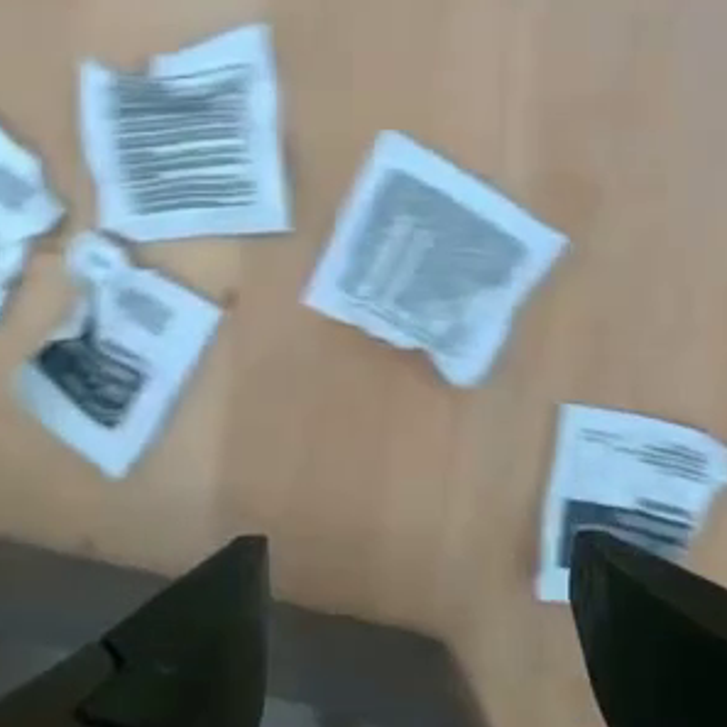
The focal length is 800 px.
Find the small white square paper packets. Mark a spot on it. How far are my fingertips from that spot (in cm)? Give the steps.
Where the fingertips would meet: pixel (416, 561), depth ≈ 11.0 cm
Small white square paper packets: pixel (184, 135), depth ≈ 20.6 cm
Ahead = object depth - fingertip depth = 20.6 - 11.0 = 9.6 cm
Right of the fingertips ≈ -5.1 cm
Down from the fingertips ≈ -9.4 cm
Total distance = √(ahead² + right² + down²) = √(9.6² + (-5.1)² + (-9.4)²) = 14.4 cm
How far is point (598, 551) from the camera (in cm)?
9.7
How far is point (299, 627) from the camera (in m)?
0.223
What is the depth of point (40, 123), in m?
0.210
